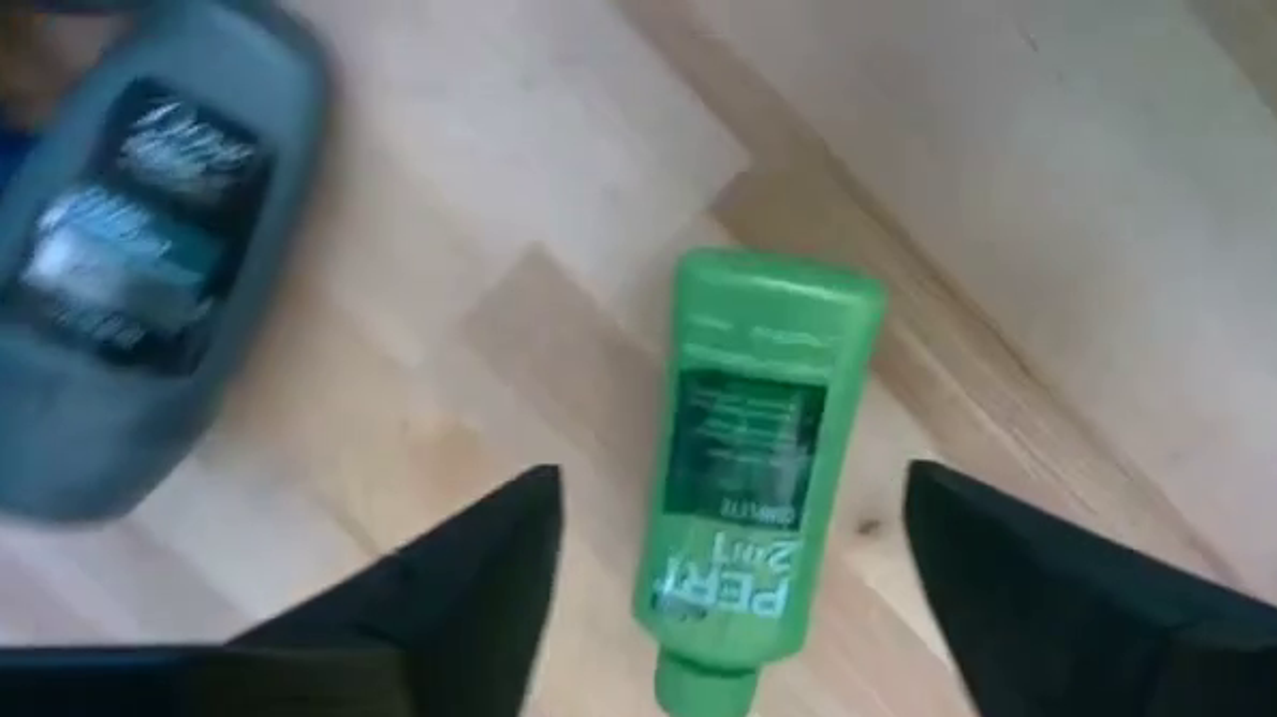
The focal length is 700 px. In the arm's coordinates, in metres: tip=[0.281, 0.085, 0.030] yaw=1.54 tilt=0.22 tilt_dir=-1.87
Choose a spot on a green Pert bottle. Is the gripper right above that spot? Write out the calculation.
Green Pert bottle: pixel (739, 464)
Going straight down, the gripper lands at: (753, 496)
Offset right in the image ≈ -0.003 m
Offset up in the image ≈ 0.005 m
Image right, in the arm's axes = (cos(yaw), sin(yaw)) = (cos(1.54), sin(1.54)) = (0.031, 1.000)
Image up, in the arm's axes = (-sin(yaw), cos(yaw)) = (-1.000, 0.031)
Move = offset right × image right + offset up × image up = -0.003 × (0.031, 1.000) + 0.005 × (-1.000, 0.031) = (-0.005, -0.003) m
Goal = tip + move = (0.281, 0.085) + (-0.005, -0.003) = (0.276, 0.082) m
Distance to move = √((-0.005)² + (-0.003)²) = 0.006 m
Lined up (within 0.02 m)? 0.006 < 0.02, so yes
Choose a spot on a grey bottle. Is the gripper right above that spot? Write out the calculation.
Grey bottle: pixel (140, 256)
Going straight down, the gripper lands at: (753, 496)
Offset right in the image ≈ -0.113 m
Offset up in the image ≈ 0.036 m
Image right, in the arm's axes = (cos(yaw), sin(yaw)) = (cos(1.54), sin(1.54)) = (0.031, 1.000)
Image up, in the arm's axes = (-sin(yaw), cos(yaw)) = (-1.000, 0.031)
Move = offset right × image right + offset up × image up = -0.113 × (0.031, 1.000) + 0.036 × (-1.000, 0.031) = (-0.040, -0.112) m
Goal = tip + move = (0.281, 0.085) + (-0.040, -0.112) = (0.241, -0.027) m
Distance to move = √((-0.040)² + (-0.112)²) = 0.119 m
Lined up (within 0.02 m)? 0.119 ≥ 0.02, so no
